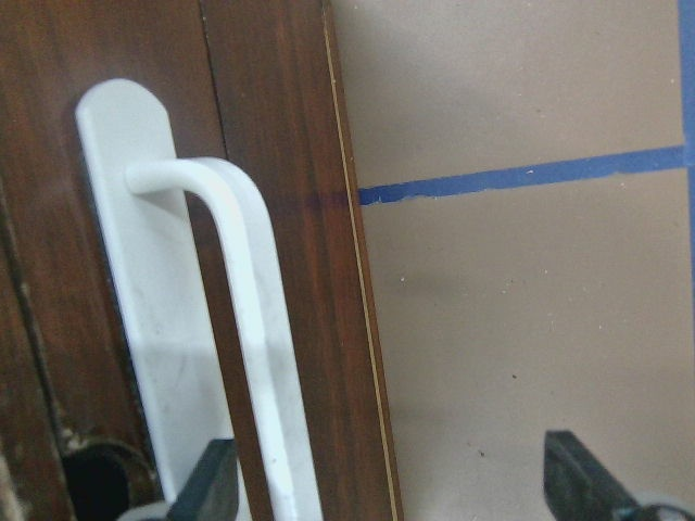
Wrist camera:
the white bar handle @ <250, 348> side relative to gripper (left/right)	left
Aim at the white bar handle @ <250, 348> image vertical direction	up
